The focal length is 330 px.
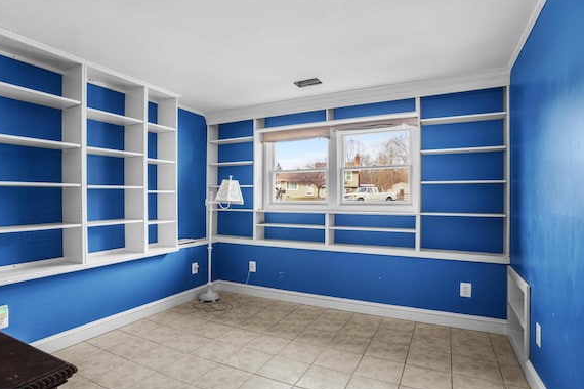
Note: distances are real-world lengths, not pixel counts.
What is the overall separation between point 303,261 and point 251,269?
775 mm

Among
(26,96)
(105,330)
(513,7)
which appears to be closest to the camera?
(513,7)

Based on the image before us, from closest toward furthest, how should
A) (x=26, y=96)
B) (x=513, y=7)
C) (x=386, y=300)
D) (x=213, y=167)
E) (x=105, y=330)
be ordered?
(x=513, y=7), (x=26, y=96), (x=105, y=330), (x=386, y=300), (x=213, y=167)

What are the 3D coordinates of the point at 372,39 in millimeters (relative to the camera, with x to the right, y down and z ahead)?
(613, -1189, 2574)

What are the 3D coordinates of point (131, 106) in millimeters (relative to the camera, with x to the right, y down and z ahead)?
(-1728, -942, 3520)

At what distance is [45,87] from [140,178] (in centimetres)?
113

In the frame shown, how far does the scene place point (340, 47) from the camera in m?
2.70

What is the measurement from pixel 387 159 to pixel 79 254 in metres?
3.29

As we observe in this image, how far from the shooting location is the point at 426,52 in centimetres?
282

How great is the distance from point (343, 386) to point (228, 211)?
3.01 meters

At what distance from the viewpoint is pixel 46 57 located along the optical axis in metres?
2.70

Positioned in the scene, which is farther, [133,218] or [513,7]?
[133,218]

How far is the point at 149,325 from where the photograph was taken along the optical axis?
10.9 ft

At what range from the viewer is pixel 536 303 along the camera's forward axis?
224 centimetres

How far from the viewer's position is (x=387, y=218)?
3834 millimetres

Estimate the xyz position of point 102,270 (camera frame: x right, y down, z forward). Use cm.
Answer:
(-182, 73, 313)

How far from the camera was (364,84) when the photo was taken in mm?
3597

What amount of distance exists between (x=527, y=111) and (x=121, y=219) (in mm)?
3807

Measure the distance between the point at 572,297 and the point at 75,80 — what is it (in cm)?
382

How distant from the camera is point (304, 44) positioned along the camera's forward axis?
2640mm

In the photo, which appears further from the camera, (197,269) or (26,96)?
(197,269)

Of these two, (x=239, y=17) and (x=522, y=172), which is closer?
(x=239, y=17)

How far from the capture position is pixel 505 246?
10.7 feet
